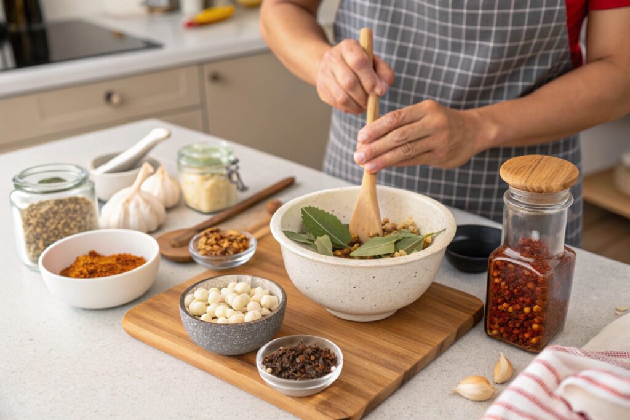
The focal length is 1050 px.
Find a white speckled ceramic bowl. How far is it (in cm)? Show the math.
Position in the image: (364, 274)
Edge pixels: (285, 261), (445, 248)
Size in pixels = √((445 - 285)² + (261 - 248)²) = 161 px
Real size ≈ 17.7 cm
Depth = focal length × real size / size in pixels = 1050 × 17.7 / 161 = 115.4 cm
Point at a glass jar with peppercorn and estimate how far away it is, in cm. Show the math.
Position in the image: (532, 253)
Edge pixels: (521, 347), (542, 157)
Size in pixels = √((542 - 521)² + (347 - 157)²) = 191 px
Real size ≈ 20.4 cm
Depth = focal length × real size / size in pixels = 1050 × 20.4 / 191 = 112.1 cm
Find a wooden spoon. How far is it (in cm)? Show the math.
Position in the image: (368, 182)
Edge pixels: (365, 241), (368, 27)
Size in pixels = √((368 - 365)² + (241 - 27)²) = 214 px
Real size ≈ 25.7 cm
Depth = focal length × real size / size in pixels = 1050 × 25.7 / 214 = 126.1 cm
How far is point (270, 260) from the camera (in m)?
1.329
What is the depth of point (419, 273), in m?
1.143
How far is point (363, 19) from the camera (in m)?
1.621
